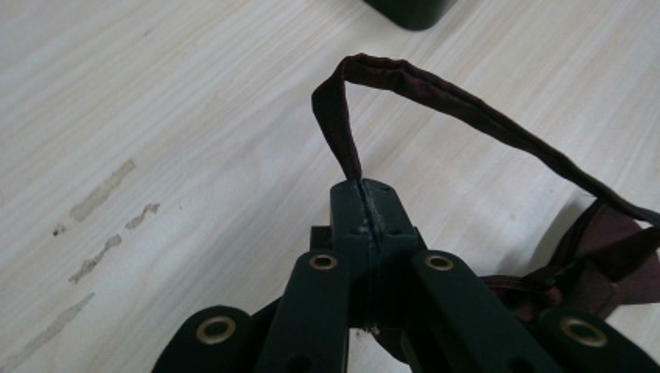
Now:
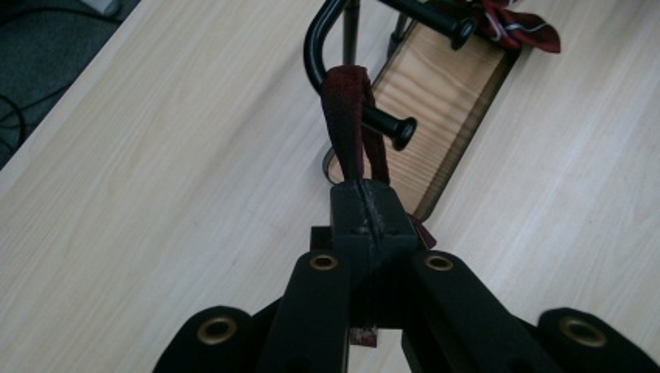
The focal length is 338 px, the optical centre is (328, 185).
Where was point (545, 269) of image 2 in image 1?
[594, 115]
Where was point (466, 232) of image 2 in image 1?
[492, 52]
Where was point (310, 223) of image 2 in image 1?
[275, 3]
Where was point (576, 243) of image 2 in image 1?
[636, 91]
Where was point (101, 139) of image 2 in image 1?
out of view
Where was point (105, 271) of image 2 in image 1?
out of view
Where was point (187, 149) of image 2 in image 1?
out of view
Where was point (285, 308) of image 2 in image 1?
on the gripper
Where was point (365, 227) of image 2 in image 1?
on the gripper
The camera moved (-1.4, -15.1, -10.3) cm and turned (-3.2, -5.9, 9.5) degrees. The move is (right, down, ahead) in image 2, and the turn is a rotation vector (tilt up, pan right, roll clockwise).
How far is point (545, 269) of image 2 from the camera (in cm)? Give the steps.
Match in image 1: (594, 115)
Lens distortion: small
Without the rotation = (594, 115) rotated by (3.2, 5.9, -9.5) degrees = (642, 36)
Shift in y = 36 - 269 = -233 px
Pixels from centre = 36 - 185 = -149 px
Depth = (focal length · move down - pixels from centre · move ahead) / shift = (338 · (-15.1) - (-149) · (-10.3)) / (-233) = (-5103.8 - 1534.7) / (-233) = -6638.5 / (-233) = 28.5 cm
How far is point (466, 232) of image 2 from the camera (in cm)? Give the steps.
Match in image 1: (492, 52)
Lens distortion: small
Without the rotation = (492, 52) rotated by (3.2, 5.9, -9.5) degrees = (514, -9)
Shift in y = -9 - 232 = -241 px
Pixels from centre = -9 - 185 = -194 px
Depth = (focal length · move down - pixels from centre · move ahead) / shift = (338 · (-15.1) - (-194) · (-10.3)) / (-241) = (-5103.8 - 1998.2) / (-241) = -7102 / (-241) = 29.5 cm
